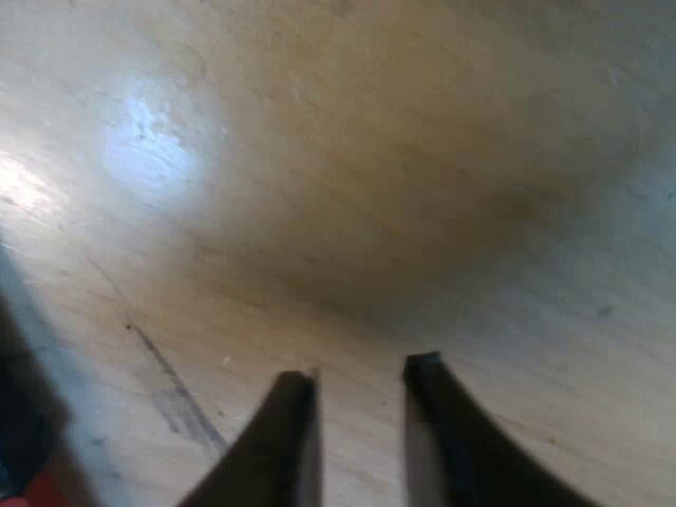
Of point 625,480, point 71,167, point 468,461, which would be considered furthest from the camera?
point 625,480

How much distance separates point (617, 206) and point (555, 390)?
0.182 feet

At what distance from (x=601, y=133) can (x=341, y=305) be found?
0.081 meters

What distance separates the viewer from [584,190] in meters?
0.172

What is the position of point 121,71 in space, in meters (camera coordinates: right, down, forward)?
(-0.052, -0.045, 0.151)

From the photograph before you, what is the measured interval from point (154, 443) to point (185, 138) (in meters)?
0.084

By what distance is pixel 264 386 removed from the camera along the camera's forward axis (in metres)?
0.178

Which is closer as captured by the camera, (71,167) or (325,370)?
(71,167)

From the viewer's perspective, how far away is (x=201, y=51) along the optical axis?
0.151m

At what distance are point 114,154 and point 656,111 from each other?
0.137 m

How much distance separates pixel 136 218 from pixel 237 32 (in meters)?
0.051

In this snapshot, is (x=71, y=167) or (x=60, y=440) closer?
(x=71, y=167)

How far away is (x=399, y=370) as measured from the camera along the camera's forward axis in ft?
0.594

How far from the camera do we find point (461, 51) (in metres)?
0.158

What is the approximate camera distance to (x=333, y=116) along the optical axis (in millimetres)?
159

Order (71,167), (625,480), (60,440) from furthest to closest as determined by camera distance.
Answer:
(625,480)
(60,440)
(71,167)

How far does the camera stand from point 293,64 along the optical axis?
0.154 metres

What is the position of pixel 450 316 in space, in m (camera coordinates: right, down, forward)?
(0.028, 0.014, 0.178)

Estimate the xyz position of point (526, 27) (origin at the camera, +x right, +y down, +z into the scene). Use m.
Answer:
(0.044, -0.058, 0.158)

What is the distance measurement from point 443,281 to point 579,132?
0.170 feet

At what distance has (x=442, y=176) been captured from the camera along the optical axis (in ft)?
0.546

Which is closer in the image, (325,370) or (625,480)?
(325,370)

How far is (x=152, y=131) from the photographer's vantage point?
0.510 ft
